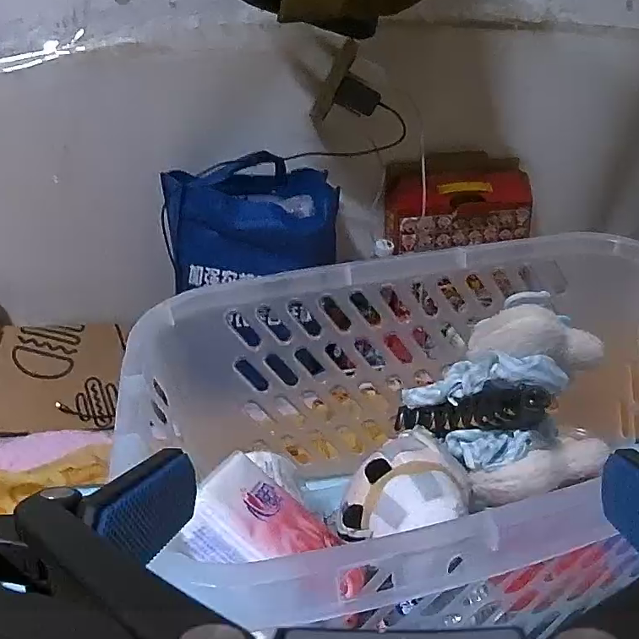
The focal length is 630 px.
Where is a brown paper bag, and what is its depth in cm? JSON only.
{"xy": [56, 380], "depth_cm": 92.4}
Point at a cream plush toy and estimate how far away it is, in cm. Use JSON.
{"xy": [533, 338], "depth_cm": 28.2}
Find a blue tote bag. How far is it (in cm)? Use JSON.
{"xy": [250, 220], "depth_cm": 88.0}
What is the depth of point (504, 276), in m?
0.356
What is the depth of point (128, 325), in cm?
101.7
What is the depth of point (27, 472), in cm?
71.2
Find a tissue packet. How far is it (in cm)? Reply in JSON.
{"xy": [254, 507], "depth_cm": 22.5}
